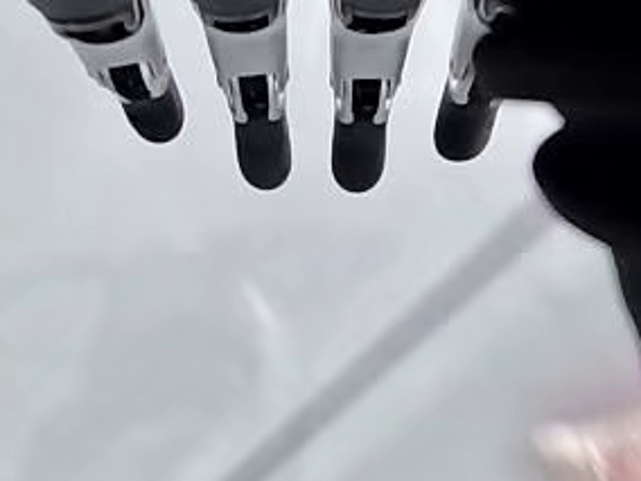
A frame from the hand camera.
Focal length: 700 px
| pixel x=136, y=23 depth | 11.8 centimetres |
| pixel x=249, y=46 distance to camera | 13.6 centimetres |
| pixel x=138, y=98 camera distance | 14.2 centimetres |
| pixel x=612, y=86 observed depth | 5.7 centimetres |
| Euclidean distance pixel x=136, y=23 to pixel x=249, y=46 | 2.4 centimetres |
